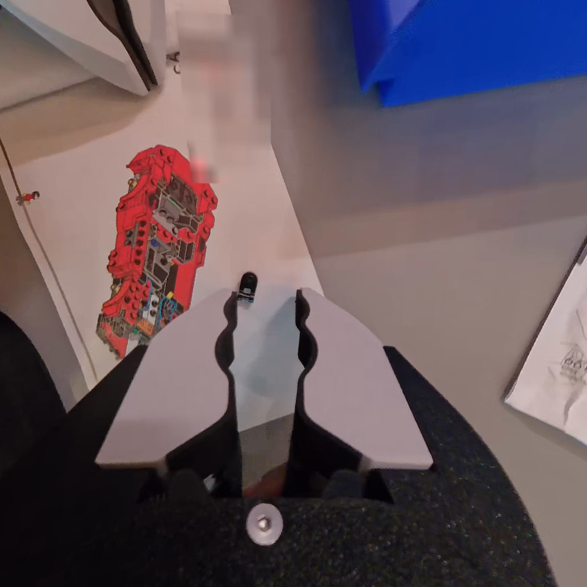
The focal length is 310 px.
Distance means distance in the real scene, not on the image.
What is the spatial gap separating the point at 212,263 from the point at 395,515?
126mm

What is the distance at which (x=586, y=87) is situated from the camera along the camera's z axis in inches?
6.51

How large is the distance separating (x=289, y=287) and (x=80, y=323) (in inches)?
4.18

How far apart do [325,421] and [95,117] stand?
0.170 metres

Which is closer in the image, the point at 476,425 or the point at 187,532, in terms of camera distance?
the point at 187,532

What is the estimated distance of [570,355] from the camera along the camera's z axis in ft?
0.525

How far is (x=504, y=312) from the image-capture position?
16.2cm

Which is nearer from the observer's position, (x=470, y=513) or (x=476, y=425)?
(x=470, y=513)

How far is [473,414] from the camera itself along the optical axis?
16.0 cm

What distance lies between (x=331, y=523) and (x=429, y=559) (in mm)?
15

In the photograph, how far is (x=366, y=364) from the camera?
8.7 centimetres

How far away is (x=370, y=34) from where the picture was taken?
0.114 metres

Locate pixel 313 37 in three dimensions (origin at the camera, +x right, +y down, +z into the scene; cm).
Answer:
(0.8, -12.0, 15.5)

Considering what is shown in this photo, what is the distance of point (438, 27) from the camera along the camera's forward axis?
0.102 meters

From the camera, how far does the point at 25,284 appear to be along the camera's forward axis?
142 millimetres

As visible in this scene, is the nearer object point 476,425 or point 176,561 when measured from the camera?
point 176,561

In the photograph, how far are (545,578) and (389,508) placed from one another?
0.024 m

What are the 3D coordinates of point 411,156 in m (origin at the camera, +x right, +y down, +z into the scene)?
(0.056, -0.065, 0.159)

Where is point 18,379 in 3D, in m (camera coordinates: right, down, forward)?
(-0.129, 0.041, 0.130)

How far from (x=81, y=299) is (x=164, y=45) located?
0.120 meters

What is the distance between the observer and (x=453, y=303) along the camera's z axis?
0.160 metres
